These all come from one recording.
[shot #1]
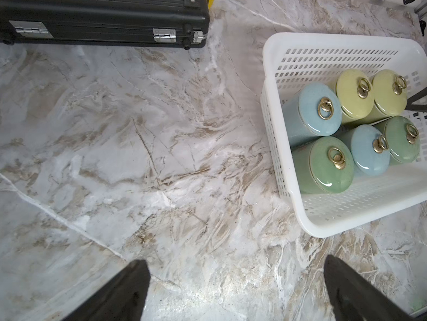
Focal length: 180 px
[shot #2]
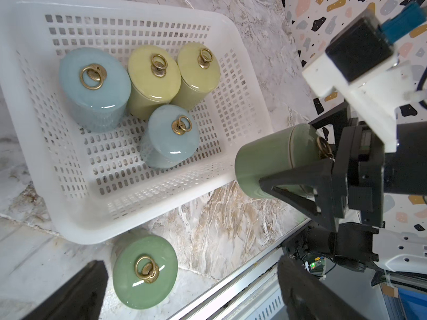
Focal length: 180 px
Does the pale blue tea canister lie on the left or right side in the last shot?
left
